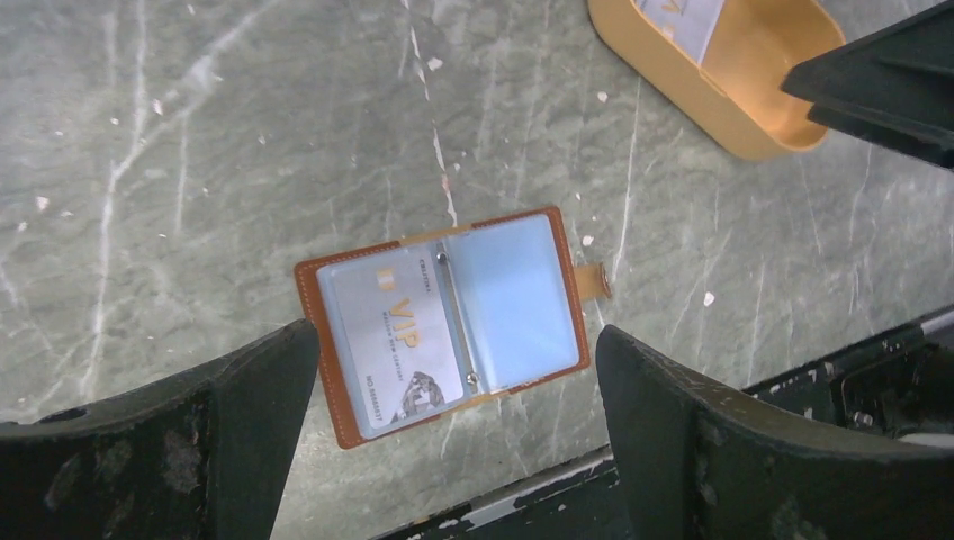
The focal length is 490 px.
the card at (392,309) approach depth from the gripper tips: 2.7 in
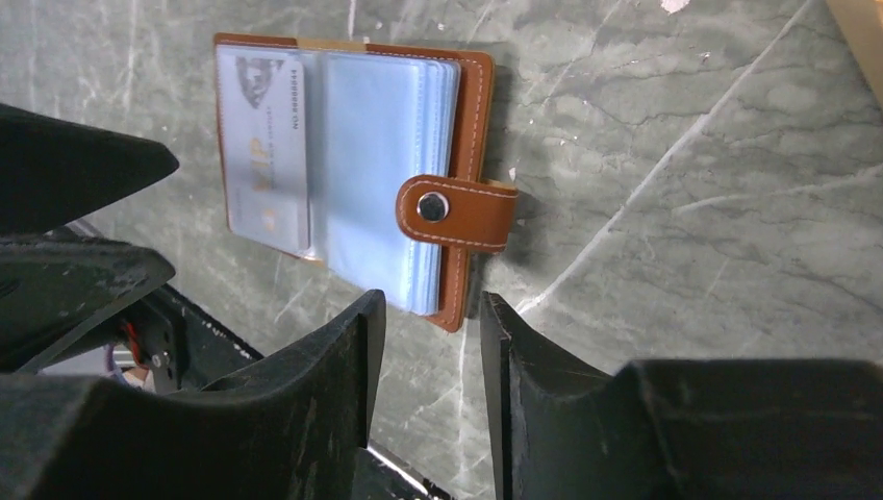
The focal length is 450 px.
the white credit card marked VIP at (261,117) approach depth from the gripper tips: 3.8 in
